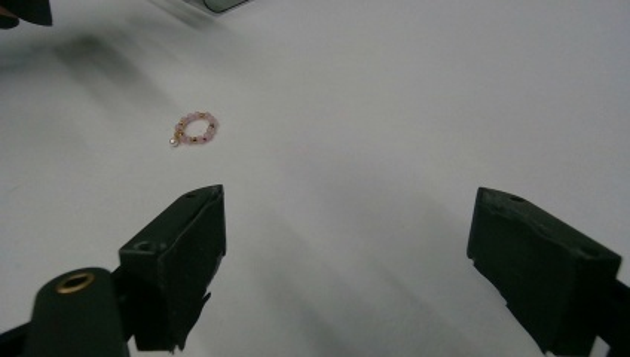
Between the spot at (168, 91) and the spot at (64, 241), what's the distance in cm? roughly 12.1 cm
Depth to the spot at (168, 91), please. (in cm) roughly 23.4 cm
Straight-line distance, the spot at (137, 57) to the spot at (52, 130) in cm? roughly 9.1 cm
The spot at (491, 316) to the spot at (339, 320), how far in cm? roughly 5.6 cm
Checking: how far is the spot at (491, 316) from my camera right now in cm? roughly 11.9 cm
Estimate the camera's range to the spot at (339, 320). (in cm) roughly 12.4 cm
